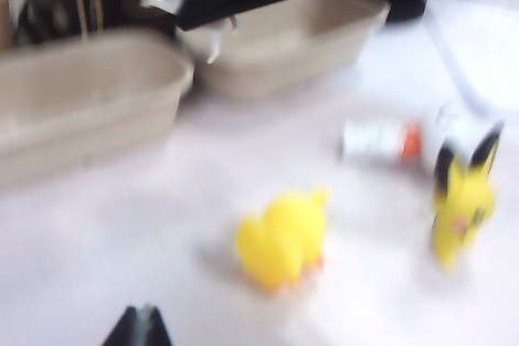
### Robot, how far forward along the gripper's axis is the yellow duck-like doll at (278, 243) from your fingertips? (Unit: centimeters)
12.1 centimeters

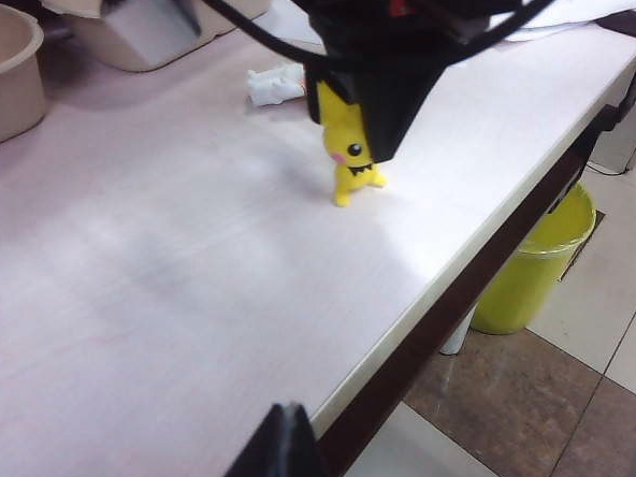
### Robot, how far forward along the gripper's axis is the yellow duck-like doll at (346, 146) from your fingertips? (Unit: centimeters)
15.3 centimeters

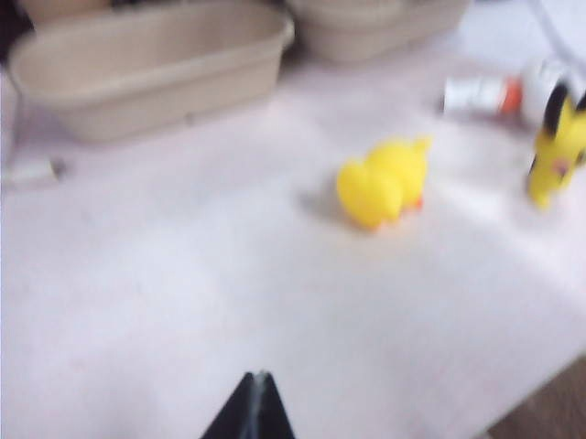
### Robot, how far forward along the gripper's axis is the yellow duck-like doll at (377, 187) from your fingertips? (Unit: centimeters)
12.0 centimeters

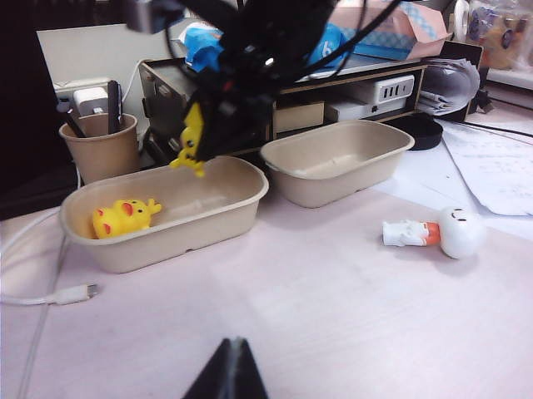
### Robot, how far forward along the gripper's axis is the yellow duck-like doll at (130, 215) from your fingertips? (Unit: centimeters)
23.8 centimeters

